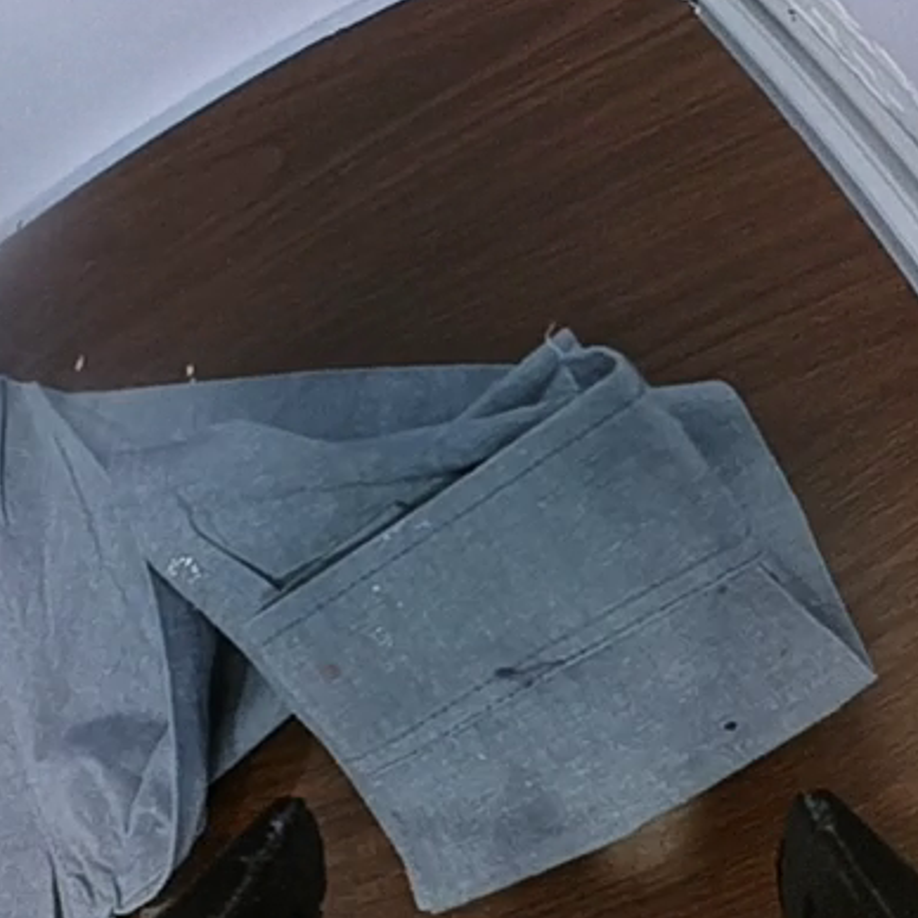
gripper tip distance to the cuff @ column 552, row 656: 8.4 cm
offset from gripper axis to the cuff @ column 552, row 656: right 0.1 cm / down 3.4 cm
